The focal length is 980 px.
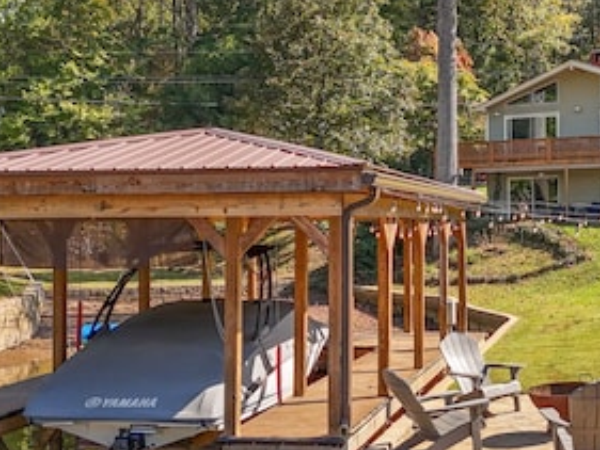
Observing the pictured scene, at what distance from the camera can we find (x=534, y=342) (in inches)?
735

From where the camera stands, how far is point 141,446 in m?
10.5

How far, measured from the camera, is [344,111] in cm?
3216

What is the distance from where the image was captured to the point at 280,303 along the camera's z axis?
13.4m

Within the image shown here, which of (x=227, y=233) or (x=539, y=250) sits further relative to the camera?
(x=539, y=250)

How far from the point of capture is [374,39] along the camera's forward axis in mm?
32923

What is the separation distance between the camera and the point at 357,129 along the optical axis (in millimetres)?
32278

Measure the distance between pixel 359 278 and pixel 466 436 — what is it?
19690mm

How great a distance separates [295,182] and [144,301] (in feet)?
22.7

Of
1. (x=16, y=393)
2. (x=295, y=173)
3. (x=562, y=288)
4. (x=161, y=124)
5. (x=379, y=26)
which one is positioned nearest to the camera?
(x=295, y=173)

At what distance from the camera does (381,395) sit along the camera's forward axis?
12.2 metres

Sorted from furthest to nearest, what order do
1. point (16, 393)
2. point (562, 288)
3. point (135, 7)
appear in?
point (135, 7) → point (562, 288) → point (16, 393)

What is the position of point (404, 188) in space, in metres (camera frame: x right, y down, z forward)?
(1.18, -0.41, 10.94)

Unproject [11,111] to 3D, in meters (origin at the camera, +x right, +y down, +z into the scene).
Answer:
(-10.61, -4.22, 38.46)

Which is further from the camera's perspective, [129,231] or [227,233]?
[129,231]

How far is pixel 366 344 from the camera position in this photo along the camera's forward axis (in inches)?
683

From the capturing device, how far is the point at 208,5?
148ft

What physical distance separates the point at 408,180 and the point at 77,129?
29264 millimetres

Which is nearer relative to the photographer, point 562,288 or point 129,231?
point 129,231

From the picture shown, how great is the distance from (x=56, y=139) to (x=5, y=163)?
94.0ft

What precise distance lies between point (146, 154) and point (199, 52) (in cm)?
3148

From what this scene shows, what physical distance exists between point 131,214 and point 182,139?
171 centimetres

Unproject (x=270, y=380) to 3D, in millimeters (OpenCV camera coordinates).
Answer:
(-338, 1841, 11689)
